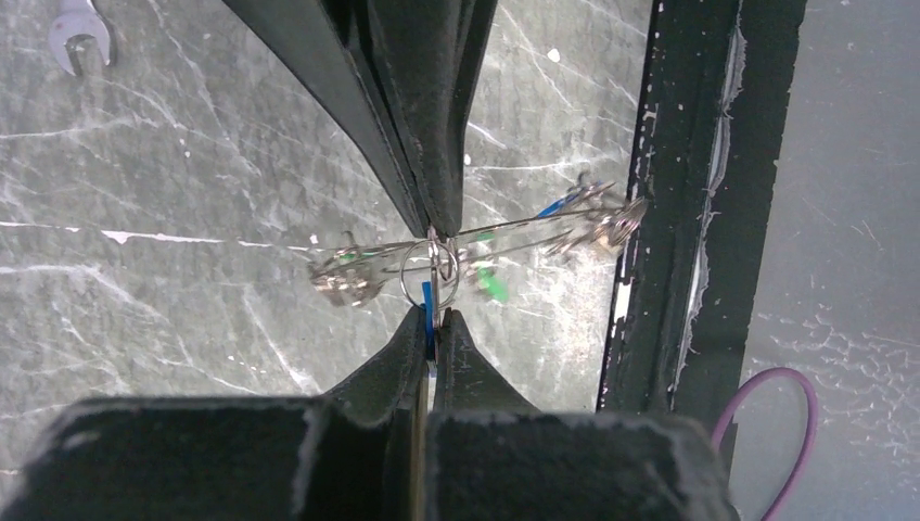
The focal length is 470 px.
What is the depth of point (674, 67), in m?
0.371
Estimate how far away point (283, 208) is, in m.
0.385
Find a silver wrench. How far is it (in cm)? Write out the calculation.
Location: (78, 24)
Endpoints: (50, 44), (106, 25)
Span in pixels = sqrt((106 - 50)^2 + (44 - 25)^2) = 59 px
Real span ≈ 4.7 cm
Distance from the camera = focal length * real span / span in pixels = 470 * 4.7 / 59 = 37.4 cm
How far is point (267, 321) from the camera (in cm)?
39.9
